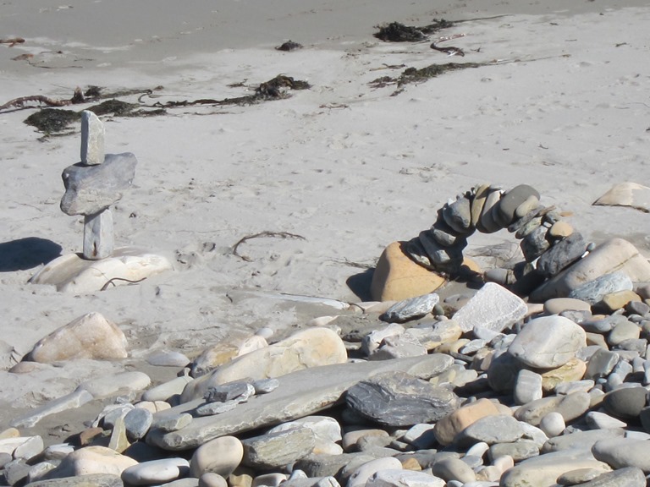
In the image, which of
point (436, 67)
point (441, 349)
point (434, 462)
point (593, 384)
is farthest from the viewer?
point (436, 67)

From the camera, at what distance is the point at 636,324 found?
8797mm

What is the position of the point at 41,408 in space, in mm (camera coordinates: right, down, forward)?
(-1303, 759, 8289)

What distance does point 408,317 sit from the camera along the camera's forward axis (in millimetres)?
10141

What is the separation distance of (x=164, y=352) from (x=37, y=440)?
1859 mm

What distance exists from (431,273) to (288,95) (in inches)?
318

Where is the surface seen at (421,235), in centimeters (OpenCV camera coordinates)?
(60, -5, 1118)

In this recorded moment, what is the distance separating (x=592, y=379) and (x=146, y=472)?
2.13m

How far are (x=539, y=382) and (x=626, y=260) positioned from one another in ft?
9.67

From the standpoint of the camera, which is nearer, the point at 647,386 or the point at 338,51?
the point at 647,386

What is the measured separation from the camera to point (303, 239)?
39.8 ft

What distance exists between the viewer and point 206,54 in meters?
22.9

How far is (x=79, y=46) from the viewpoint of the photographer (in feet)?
76.9

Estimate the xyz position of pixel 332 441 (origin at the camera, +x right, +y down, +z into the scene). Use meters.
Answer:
(0.03, 0.79, 7.17)

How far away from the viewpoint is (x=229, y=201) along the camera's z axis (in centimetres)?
1352

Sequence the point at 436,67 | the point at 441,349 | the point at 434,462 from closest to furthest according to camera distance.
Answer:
the point at 434,462
the point at 441,349
the point at 436,67

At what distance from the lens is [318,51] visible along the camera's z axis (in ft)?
74.6

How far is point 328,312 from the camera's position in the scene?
34.2ft

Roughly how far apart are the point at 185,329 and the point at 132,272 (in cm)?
137

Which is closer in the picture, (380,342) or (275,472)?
(275,472)

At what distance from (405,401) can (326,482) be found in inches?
46.4

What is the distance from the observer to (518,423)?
21.9 feet

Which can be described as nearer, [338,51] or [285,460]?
[285,460]
